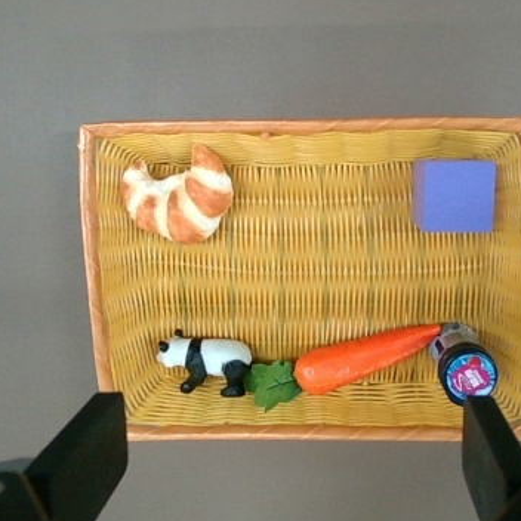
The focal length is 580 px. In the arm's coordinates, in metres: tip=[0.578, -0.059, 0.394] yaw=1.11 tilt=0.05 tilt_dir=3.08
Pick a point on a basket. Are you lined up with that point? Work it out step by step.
Basket: pixel (317, 258)
Spot straight below the gripper: (328, 260)
Offset right in the image ≈ -0.011 m
Offset up in the image ≈ 0.001 m
Image right, in the arm's axes = (cos(yaw), sin(yaw)) = (cos(1.11), sin(1.11)) = (0.445, 0.896)
Image up, in the arm's axes = (-sin(yaw), cos(yaw)) = (-0.896, 0.445)
Move = offset right · image right + offset up · image up = -0.011 · (0.445, 0.896) + 0.001 · (-0.896, 0.445) = (-0.006, -0.009) m
New position = tip + move = (0.578, -0.059) + (-0.006, -0.009) = (0.572, -0.068) m
Distance to move = √((-0.006)² + (-0.009)²) = 0.011 m
Lined up (within 0.02 m)? 0.011 < 0.02, so yes
